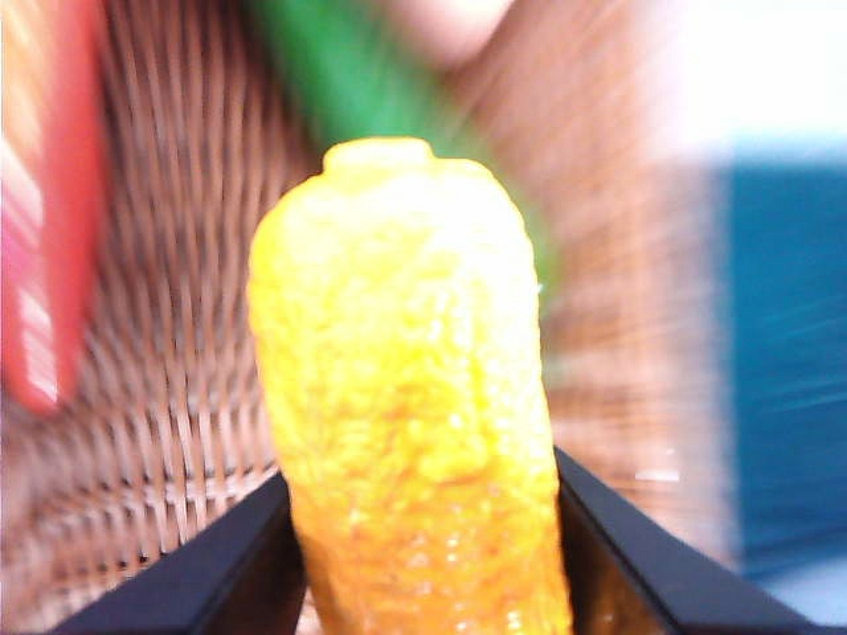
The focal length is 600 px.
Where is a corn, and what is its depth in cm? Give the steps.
Position in the image: (392, 291)
Edge pixels: (268, 406), (541, 378)
Size in the image = sqrt((541 - 268)^2 + (406 - 378)^2) = 274 px
Real size ≈ 4.1 cm
Depth = focal length * real size / size in the image = 600 * 4.1 / 274 = 9.0 cm
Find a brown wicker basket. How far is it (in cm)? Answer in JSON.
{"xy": [160, 443], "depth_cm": 17.5}
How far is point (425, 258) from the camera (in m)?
0.082
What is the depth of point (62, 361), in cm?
15.4
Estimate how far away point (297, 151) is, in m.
0.183
